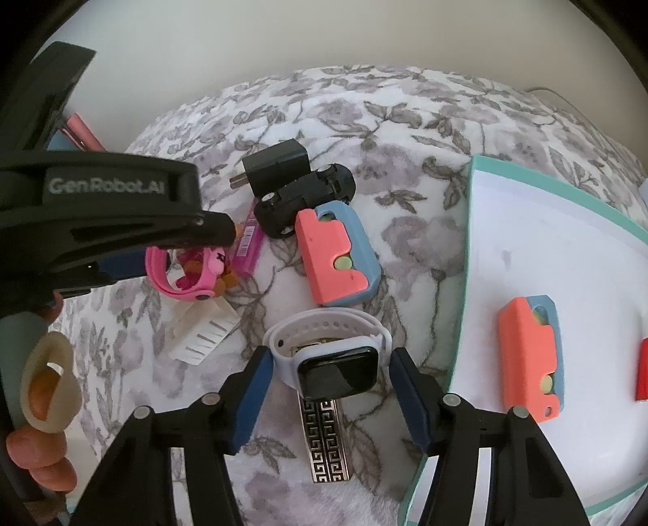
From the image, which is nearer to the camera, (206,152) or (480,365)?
(480,365)

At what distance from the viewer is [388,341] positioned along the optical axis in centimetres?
10.9

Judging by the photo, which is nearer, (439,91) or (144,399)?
(144,399)

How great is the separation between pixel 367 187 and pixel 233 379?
15.9 centimetres

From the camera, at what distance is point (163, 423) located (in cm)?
6.1

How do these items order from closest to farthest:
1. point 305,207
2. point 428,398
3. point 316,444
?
point 428,398
point 316,444
point 305,207

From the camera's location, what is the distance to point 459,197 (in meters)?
0.158

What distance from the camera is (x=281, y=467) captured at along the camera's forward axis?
0.118 metres

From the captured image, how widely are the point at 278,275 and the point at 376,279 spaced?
0.069 meters

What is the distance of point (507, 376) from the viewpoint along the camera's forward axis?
9.7 cm

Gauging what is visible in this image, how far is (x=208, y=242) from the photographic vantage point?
0.369ft

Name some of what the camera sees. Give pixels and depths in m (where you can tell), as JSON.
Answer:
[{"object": "patterned metal strip", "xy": [327, 436], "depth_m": 0.112}, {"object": "teal-rimmed white tray", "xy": [470, 258]}]

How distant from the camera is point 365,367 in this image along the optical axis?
0.316 ft

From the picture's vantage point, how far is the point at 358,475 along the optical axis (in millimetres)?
108

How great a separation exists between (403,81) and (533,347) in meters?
0.341

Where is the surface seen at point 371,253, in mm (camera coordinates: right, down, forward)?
(25, -18, 144)

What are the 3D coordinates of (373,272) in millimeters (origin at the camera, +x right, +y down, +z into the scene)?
(25, -7, 135)

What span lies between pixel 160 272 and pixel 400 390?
0.146 meters
